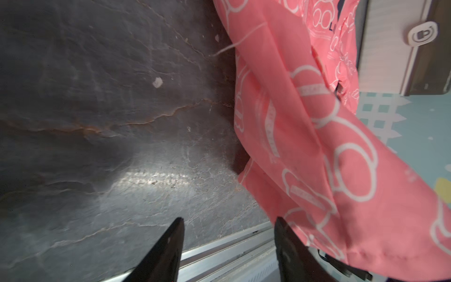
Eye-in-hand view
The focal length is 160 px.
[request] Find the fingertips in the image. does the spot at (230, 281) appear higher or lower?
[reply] In the image, the spot at (230, 281) appears lower than the fingertips.
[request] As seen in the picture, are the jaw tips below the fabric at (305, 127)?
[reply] Yes.
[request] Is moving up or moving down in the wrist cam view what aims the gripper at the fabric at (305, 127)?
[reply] Up in the wrist-cam view.
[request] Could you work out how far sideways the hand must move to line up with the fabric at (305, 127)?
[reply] 4.7 centimeters to the right, approximately.
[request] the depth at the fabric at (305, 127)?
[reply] 9.5 centimeters, roughly.
